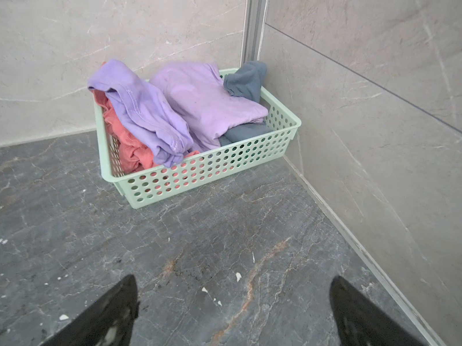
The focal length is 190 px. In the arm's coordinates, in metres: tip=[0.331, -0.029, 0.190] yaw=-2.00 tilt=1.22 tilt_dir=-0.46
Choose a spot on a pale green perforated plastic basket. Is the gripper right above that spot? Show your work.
Pale green perforated plastic basket: pixel (145, 186)
Spot straight below the gripper: (220, 332)
Gap right in the image ≈ -0.118 m
Gap up in the image ≈ 0.157 m
Image right, in the arm's axes = (cos(yaw), sin(yaw)) = (cos(-2.00), sin(-2.00)) = (-0.416, -0.909)
Image up, in the arm's axes = (-sin(yaw), cos(yaw)) = (0.909, -0.416)
Move = gap right * image right + gap up * image up = -0.118 * (-0.416, -0.909) + 0.157 * (0.909, -0.416) = (0.192, 0.042) m
Target = tip + move = (0.331, -0.029) + (0.192, 0.042) = (0.523, 0.013) m
Distance to move = sqrt(0.192^2 + 0.042^2) = 0.197 m
Lined up (within 0.02 m)? 0.197 >= 0.02, so no
